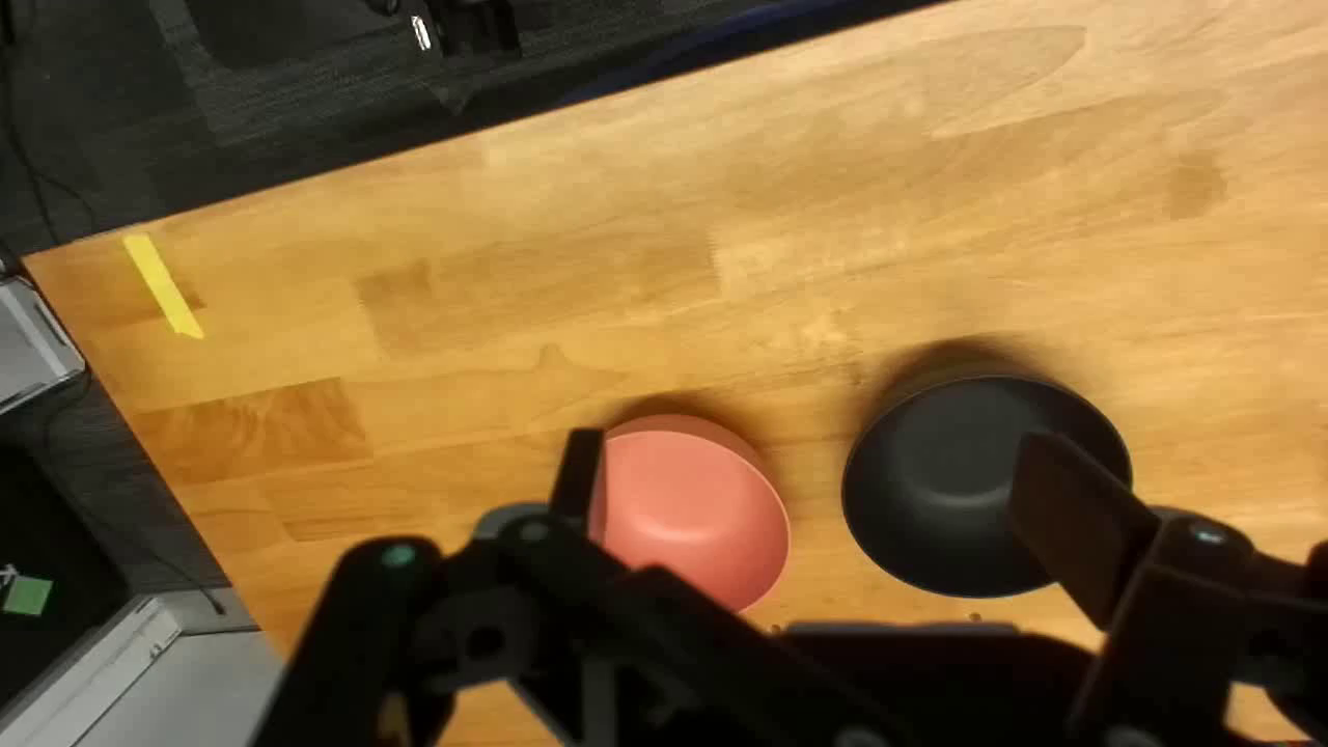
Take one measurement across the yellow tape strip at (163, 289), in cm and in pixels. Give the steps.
True span: about 8.9 cm
Edge pixels: (132, 234), (191, 338)
Span in pixels = sqrt((191 - 132)^2 + (338 - 234)^2) = 120 px
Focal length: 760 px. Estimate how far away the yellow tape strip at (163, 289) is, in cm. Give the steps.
Depth = focal length * true span / span in pixels = 760 * 8.9 / 120 = 56.4 cm
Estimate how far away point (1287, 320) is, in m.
0.460
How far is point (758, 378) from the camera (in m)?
0.542
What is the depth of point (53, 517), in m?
1.964
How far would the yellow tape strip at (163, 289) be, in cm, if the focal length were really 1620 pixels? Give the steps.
Depth = focal length * true span / span in pixels = 1620 * 8.9 / 120 = 120.2 cm
